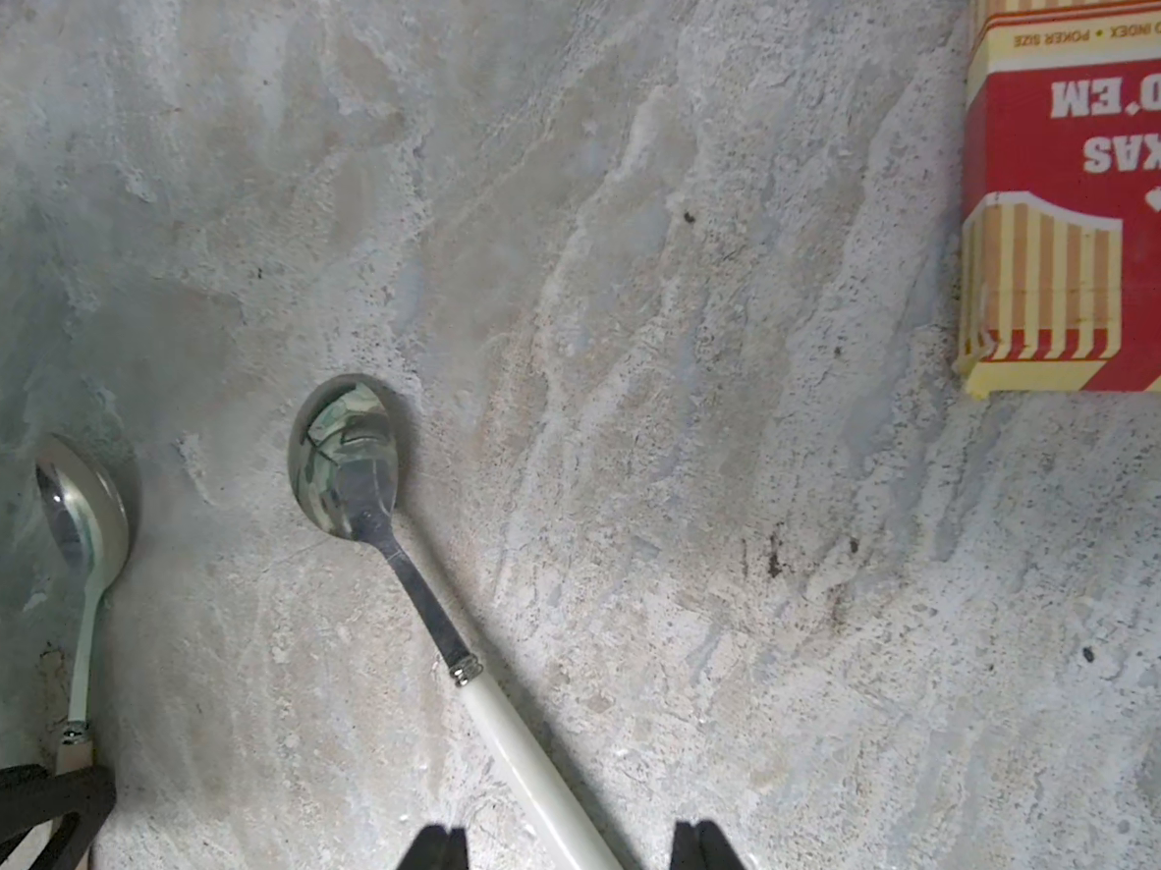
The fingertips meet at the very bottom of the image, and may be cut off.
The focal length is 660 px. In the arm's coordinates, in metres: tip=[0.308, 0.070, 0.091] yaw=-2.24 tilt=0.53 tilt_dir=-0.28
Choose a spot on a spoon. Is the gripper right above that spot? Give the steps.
Spoon: at (346, 458)
Spot straight below the gripper: (626, 691)
Error right in the image ≈ -0.081 m
Error up in the image ≈ 0.059 m
Image right, in the arm's axes = (cos(yaw), sin(yaw)) = (cos(-2.24), sin(-2.24)) = (-0.620, -0.784)
Image up, in the arm's axes = (-sin(yaw), cos(yaw)) = (0.784, -0.620)
Move = error right × image right + error up × image up = -0.081 × (-0.620, -0.784) + 0.059 × (0.784, -0.620) = (0.096, 0.027) m
New position = tip + move = (0.308, 0.070) + (0.096, 0.027) = (0.404, 0.097) m
Length of the move = √(0.096² + 0.027²) = 0.100 m
Lined up (within 0.02 m)? 0.100 ≥ 0.02, so no
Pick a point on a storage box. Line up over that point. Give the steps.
Storage box: at (1158, 85)
Spot straight below the gripper: (626, 691)
Error right in the image ≈ 0.111 m
Error up in the image ≈ 0.129 m
Image right, in the arm's axes = (cos(yaw), sin(yaw)) = (cos(-2.24), sin(-2.24)) = (-0.620, -0.784)
Image up, in the arm's axes = (-sin(yaw), cos(yaw)) = (0.784, -0.620)
Move = error right × image right + error up × image up = 0.111 × (-0.620, -0.784) + 0.129 × (0.784, -0.620) = (0.032, -0.167) m
New position = tip + move = (0.308, 0.070) + (0.032, -0.167) = (0.340, -0.097) m
Length of the move = √(0.032² + (-0.167)²) = 0.170 m
Already lined up (within 0.02 m)? 0.170 ≥ 0.02, so no
